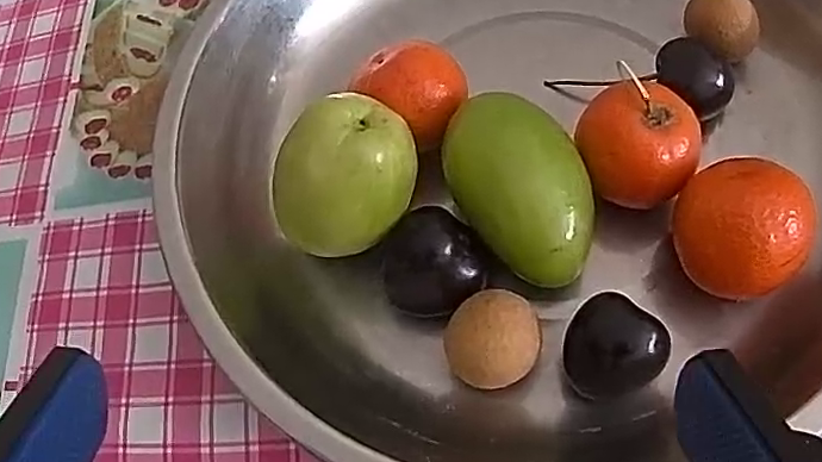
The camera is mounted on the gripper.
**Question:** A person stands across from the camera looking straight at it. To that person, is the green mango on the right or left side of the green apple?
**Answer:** left

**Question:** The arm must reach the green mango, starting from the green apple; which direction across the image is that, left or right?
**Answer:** right

